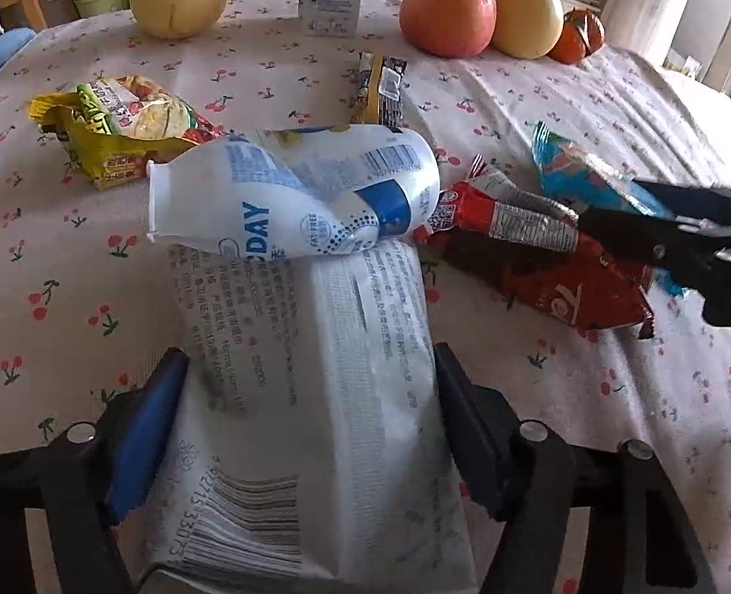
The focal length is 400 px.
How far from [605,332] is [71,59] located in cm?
40.1

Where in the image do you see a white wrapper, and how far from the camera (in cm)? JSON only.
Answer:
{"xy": [314, 410], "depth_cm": 9.3}

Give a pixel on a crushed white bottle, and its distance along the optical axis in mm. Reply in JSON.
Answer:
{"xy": [295, 196], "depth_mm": 99}

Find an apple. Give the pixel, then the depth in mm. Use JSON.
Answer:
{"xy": [447, 4], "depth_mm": 221}

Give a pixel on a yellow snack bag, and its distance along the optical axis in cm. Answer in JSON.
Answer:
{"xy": [119, 131], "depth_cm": 12.5}

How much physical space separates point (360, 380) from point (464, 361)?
5.5 centimetres

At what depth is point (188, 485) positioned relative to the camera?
0.08 m

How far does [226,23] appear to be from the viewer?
0.26m

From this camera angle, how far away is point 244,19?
26.3cm

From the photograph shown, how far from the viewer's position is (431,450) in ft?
0.31

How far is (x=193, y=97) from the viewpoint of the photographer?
0.19 metres

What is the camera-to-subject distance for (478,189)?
0.16m

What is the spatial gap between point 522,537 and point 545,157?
177mm

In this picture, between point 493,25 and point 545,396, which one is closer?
point 545,396

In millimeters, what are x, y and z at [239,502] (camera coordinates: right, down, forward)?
(-27, 49, 82)

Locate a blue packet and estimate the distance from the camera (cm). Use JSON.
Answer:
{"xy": [574, 170], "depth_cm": 16.4}

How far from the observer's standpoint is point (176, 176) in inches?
3.64

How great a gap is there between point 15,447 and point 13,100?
25.6 cm

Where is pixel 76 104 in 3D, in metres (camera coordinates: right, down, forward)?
(-0.119, -0.078, 0.119)

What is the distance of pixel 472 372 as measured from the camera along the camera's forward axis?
136 mm

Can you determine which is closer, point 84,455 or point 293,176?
point 84,455

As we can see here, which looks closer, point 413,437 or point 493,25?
point 413,437

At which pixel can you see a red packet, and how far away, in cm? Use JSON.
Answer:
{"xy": [541, 254], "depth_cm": 14.2}
